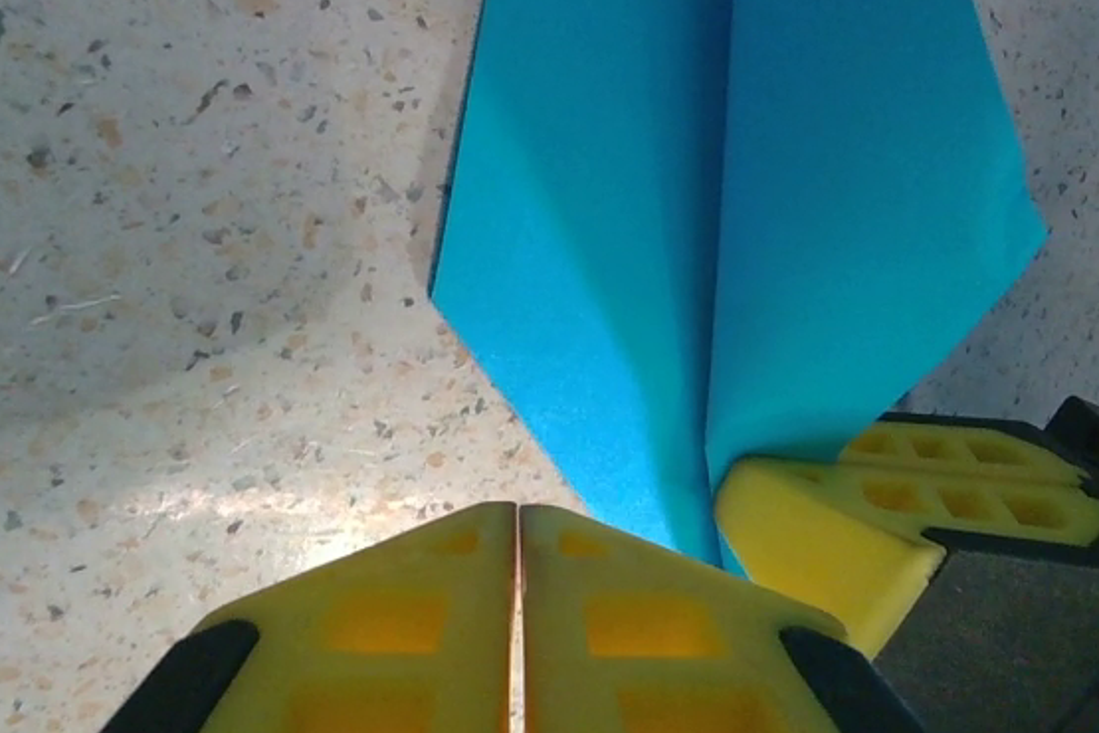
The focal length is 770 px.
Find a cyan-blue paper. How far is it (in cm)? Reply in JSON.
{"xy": [733, 90], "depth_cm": 12.8}
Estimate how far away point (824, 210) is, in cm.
11.9
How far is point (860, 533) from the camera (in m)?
0.130
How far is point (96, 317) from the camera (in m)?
0.099
